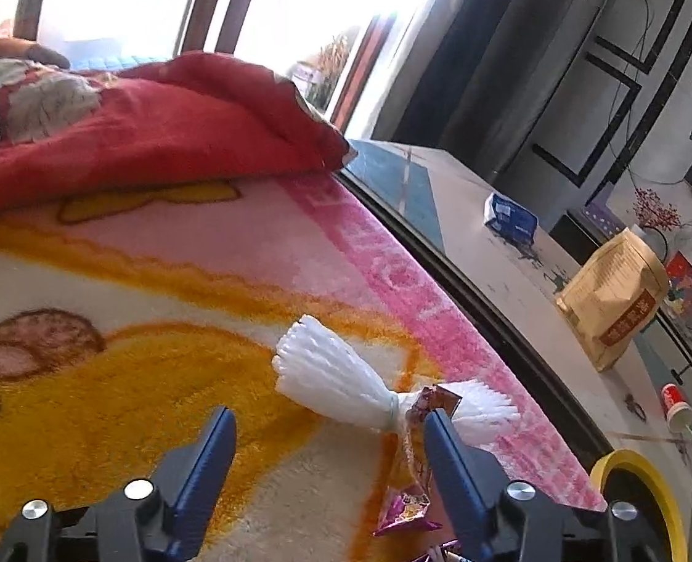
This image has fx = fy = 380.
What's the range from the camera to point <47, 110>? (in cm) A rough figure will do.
25 cm
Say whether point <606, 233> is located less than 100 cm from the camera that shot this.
no
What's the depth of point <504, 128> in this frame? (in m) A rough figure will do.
1.86 m
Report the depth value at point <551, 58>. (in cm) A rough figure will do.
155 cm
